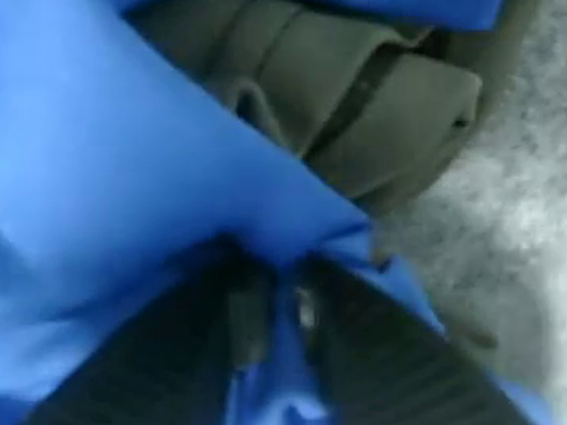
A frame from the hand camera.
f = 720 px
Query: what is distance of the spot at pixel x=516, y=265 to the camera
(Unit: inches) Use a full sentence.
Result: From the viewpoint of this photo, the spot at pixel x=516, y=265 is 5.7 in away.
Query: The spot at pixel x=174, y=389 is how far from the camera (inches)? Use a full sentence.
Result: The depth at the spot at pixel x=174, y=389 is 3.9 in.
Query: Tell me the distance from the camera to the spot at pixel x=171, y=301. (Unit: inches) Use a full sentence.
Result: The distance between the lens and the spot at pixel x=171, y=301 is 4.5 in.
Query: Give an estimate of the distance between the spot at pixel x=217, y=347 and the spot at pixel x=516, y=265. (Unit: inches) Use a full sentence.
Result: The Euclidean distance from the spot at pixel x=217, y=347 to the spot at pixel x=516, y=265 measures 2.6 in.
